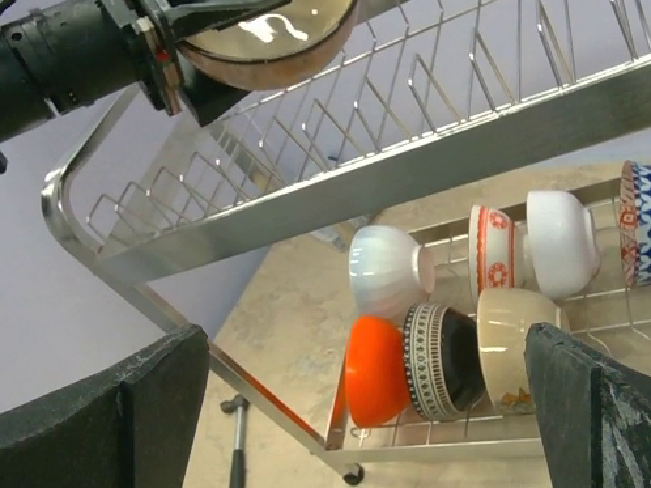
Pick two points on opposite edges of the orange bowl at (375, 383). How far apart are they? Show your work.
Physical span ≈ 10.4 cm
Edges: (367, 316), (381, 424)
Apparent span = √((381 − 367)² + (424 − 316)²) = 109 px
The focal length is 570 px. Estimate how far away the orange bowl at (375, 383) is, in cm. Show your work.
Distance = focal length × physical span ÷ apparent span = 570 × 10.4 ÷ 109 = 54.4 cm
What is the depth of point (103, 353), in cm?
81.5
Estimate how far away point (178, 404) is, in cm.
12.5
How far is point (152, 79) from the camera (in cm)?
34.6
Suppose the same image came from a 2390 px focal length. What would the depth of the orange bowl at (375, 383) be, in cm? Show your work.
Distance = focal length × physical span ÷ apparent span = 2390 × 10.4 ÷ 109 = 228.0 cm
